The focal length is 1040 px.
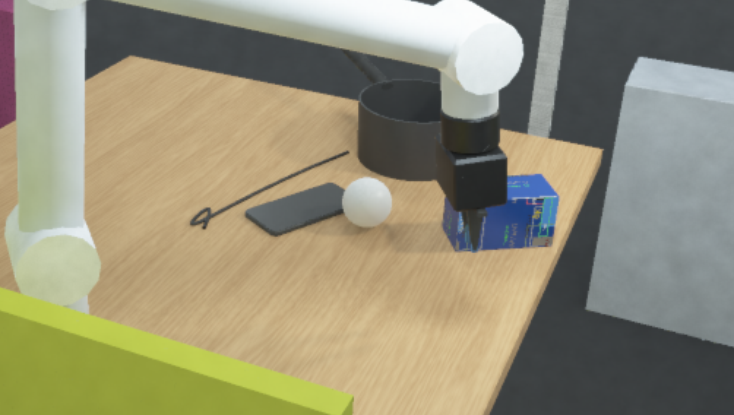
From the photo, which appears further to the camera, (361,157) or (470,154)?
(361,157)

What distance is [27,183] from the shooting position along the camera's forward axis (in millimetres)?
910

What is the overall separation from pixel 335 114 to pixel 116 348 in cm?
116.9

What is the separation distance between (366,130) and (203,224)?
300 mm

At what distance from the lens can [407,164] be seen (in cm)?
152.0

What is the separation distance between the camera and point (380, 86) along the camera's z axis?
1.618 meters

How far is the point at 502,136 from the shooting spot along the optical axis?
1.691m

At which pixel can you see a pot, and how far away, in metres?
(391, 138), 1.507 metres

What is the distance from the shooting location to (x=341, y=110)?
1.750 meters

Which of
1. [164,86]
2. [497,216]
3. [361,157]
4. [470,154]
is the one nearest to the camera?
[470,154]

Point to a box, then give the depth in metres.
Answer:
(511, 219), 1.356 metres

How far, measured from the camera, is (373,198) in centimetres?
136.6

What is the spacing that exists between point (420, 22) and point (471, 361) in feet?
1.270

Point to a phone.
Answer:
(299, 209)

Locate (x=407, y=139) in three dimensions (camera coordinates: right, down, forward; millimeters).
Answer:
(58, -98, 1500)

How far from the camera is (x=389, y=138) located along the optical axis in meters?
1.508

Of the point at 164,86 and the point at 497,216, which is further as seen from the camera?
the point at 164,86

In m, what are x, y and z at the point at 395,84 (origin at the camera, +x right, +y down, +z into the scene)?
(0.045, -0.194, 1.630)

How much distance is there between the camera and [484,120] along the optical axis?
42.47 inches

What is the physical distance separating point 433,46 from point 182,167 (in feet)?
2.056
